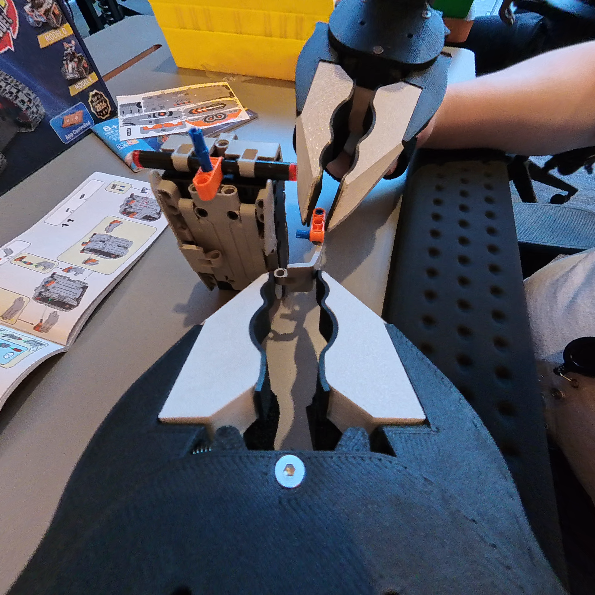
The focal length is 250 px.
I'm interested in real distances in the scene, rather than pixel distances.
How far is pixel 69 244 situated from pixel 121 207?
6.0 centimetres

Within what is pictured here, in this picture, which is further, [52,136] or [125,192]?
[52,136]

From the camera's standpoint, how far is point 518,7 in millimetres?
668

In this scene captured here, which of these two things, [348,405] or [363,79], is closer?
[348,405]

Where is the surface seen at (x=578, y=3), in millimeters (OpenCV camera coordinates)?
(662, -692, 588)

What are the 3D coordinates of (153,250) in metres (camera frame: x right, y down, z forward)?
(-0.135, -0.044, 0.234)

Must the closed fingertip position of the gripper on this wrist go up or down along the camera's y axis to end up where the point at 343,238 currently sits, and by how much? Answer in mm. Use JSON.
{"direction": "up", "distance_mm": 43}

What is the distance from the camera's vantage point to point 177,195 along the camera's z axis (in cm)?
12.7

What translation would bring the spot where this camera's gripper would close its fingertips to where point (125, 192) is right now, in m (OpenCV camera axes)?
(-0.186, -0.100, 0.119)

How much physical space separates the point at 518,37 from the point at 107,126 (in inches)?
38.75

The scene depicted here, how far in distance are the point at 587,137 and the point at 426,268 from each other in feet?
0.86

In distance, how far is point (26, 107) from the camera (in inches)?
10.46

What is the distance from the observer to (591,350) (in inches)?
7.50

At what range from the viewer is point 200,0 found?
13.81 inches

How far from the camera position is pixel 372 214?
10.14 inches

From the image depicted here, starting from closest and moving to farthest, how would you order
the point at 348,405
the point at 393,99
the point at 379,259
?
the point at 348,405
the point at 393,99
the point at 379,259

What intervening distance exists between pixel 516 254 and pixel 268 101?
38.5cm

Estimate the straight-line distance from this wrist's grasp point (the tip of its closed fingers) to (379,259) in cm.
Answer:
10.8

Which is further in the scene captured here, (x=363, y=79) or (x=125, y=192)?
(x=125, y=192)

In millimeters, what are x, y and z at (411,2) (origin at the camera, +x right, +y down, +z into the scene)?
(73, -187, 159)

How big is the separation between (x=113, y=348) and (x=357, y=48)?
0.853ft

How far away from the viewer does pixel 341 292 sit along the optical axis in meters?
0.11

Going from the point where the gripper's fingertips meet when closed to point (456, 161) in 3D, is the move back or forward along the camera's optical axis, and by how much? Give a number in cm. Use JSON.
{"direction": "forward", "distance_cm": 11.5}

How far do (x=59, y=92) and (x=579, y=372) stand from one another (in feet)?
1.92

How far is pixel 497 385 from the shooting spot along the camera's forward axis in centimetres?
15.4

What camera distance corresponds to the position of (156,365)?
0.257 ft

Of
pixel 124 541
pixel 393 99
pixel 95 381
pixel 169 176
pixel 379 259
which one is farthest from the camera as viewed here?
pixel 379 259
